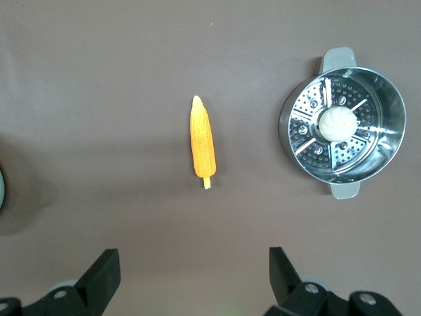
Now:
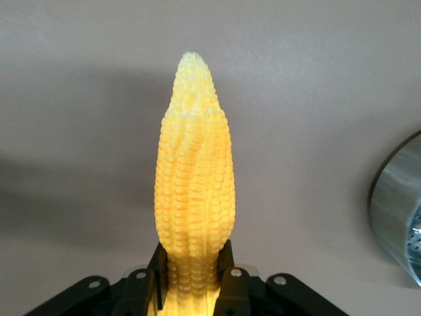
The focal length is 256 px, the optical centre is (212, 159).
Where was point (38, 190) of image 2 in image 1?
[78, 175]
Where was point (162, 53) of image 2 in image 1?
[138, 78]
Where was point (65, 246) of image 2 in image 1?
[99, 211]
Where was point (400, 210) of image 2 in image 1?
[286, 133]
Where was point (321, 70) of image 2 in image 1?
[227, 68]
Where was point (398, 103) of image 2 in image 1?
[275, 76]
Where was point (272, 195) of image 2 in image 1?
[220, 148]
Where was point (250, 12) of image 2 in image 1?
[180, 46]
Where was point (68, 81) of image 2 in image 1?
[89, 104]
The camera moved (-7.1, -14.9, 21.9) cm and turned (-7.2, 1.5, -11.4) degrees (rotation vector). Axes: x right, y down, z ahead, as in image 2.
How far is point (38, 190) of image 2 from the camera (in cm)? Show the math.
In image 1: (78, 175)
Lens distortion: small
Corrected for the turn = (78, 175) rotated by (7.2, -1.5, 11.4) degrees = (71, 115)
Shift in y = 115 - 190 = -75 px
Pixels from centre = 115 - 159 = -44 px
Depth = (focal length * move down - pixels from centre * move ahead) / shift = (256 * (-14.9) - (-44) * 21.9) / (-75) = (-3814.4 - (-963.6)) / (-75) = -2850.8 / (-75) = 38.0 cm
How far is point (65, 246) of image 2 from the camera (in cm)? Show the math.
In image 1: (99, 211)
Lens distortion: small
Corrected for the turn = (99, 211) rotated by (7.2, -1.5, 11.4) degrees = (87, 155)
Shift in y = 155 - 246 = -91 px
Pixels from centre = 155 - 159 = -4 px
Depth = (focal length * move down - pixels from centre * move ahead) / shift = (256 * (-14.9) - (-4) * 21.9) / (-91) = (-3814.4 - (-87.6)) / (-91) = -3726.8 / (-91) = 41.0 cm
